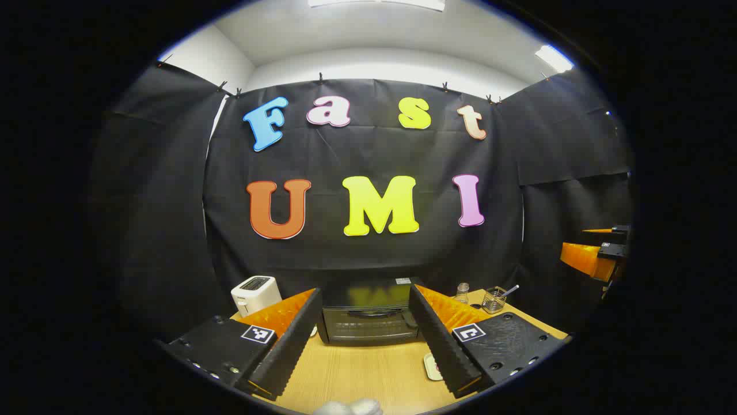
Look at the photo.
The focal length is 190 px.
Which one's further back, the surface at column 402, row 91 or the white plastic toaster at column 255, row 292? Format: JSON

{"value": "surface at column 402, row 91"}

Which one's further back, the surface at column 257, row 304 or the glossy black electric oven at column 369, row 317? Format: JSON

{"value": "surface at column 257, row 304"}

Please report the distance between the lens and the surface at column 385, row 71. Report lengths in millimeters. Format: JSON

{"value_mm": 851}

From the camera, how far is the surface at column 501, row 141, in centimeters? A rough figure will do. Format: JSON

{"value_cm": 86}

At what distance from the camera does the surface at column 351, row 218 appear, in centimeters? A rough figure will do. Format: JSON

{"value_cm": 80}

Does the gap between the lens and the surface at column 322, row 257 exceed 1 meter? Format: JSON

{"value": false}

